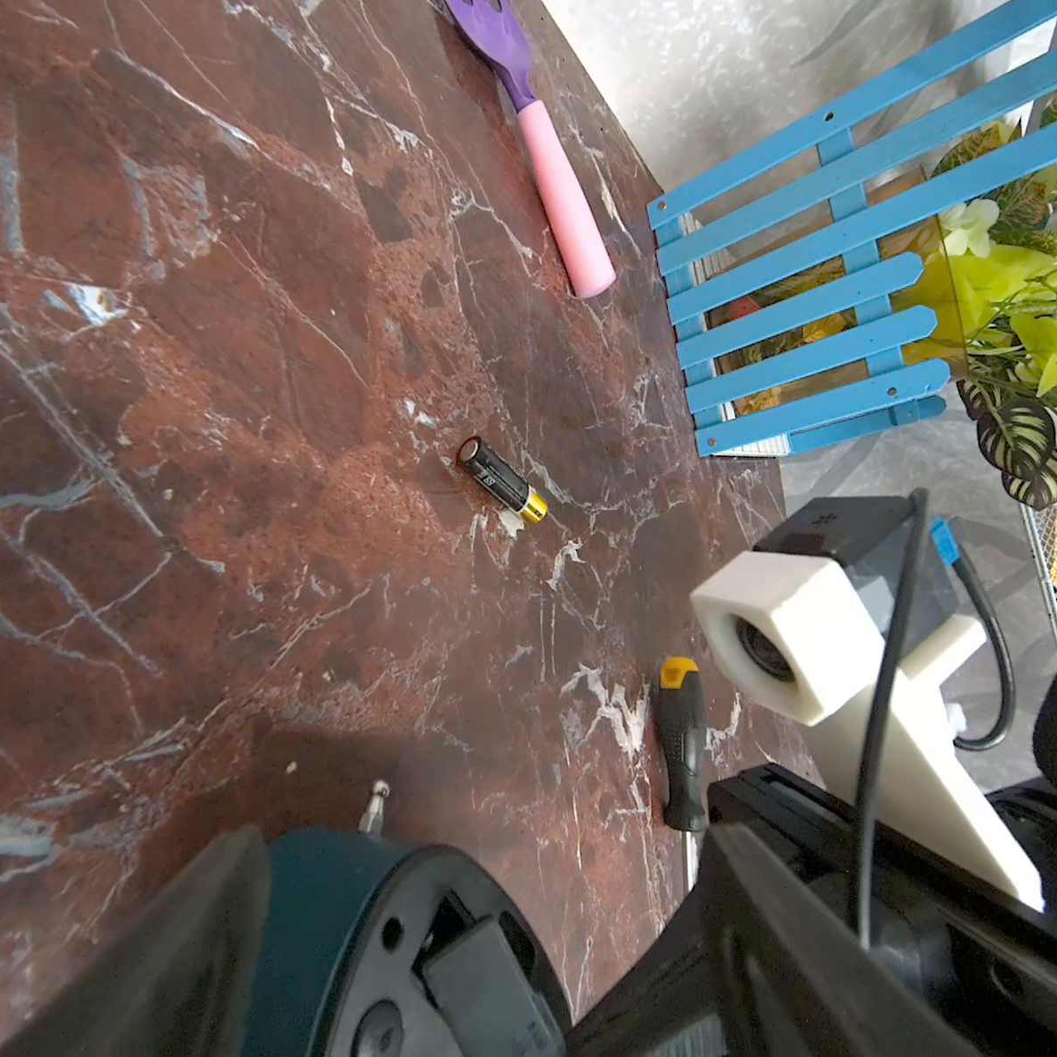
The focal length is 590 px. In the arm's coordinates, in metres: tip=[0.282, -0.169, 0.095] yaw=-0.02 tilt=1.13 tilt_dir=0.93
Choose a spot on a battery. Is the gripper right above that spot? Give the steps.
Battery: at (475, 456)
Spot straight below the gripper: (211, 827)
Error right in the image: about 0.084 m
Error up in the image: about 0.124 m
Image right, in the arm's axes = (cos(yaw), sin(yaw)) = (cos(-0.02), sin(-0.02)) = (1.000, -0.020)
Image up, in the arm's axes = (-sin(yaw), cos(yaw)) = (0.020, 1.000)
Move = error right * image right + error up * image up = 0.084 * (1.000, -0.020) + 0.124 * (0.020, 1.000) = (0.086, 0.122) m
Target = tip + move = (0.282, -0.169) + (0.086, 0.122) = (0.368, -0.047) m
Length of the move = sqrt(0.086^2 + 0.122^2) = 0.149 m
Lined up (within 0.02 m)? 0.149 >= 0.02, so no
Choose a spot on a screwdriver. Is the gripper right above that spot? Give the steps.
Screwdriver: at (680, 706)
Spot straight below the gripper: (211, 827)
Error right in the image: about 0.256 m
Error up in the image: about 0.042 m
Image right, in the arm's axes = (cos(yaw), sin(yaw)) = (cos(-0.02), sin(-0.02)) = (1.000, -0.020)
Image up, in the arm's axes = (-sin(yaw), cos(yaw)) = (0.020, 1.000)
Move = error right * image right + error up * image up = 0.256 * (1.000, -0.020) + 0.042 * (0.020, 1.000) = (0.257, 0.037) m
Target = tip + move = (0.282, -0.169) + (0.257, 0.037) = (0.539, -0.132) m
Length of the move = sqrt(0.257^2 + 0.037^2) = 0.260 m
Lined up (within 0.02 m)? 0.260 >= 0.02, so no
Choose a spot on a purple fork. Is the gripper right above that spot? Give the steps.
Purple fork: at (504, 49)
Spot straight below the gripper: (211, 827)
Error right in the image: about 0.097 m
Error up in the image: about 0.361 m
Image right, in the arm's axes = (cos(yaw), sin(yaw)) = (cos(-0.02), sin(-0.02)) = (1.000, -0.020)
Image up, in the arm's axes = (-sin(yaw), cos(yaw)) = (0.020, 1.000)
Move = error right * image right + error up * image up = 0.097 * (1.000, -0.020) + 0.361 * (0.020, 1.000) = (0.104, 0.359) m
Target = tip + move = (0.282, -0.169) + (0.104, 0.359) = (0.386, 0.190) m
Length of the move = sqrt(0.104^2 + 0.359^2) = 0.374 m
Lined up (within 0.02 m)? 0.374 >= 0.02, so no
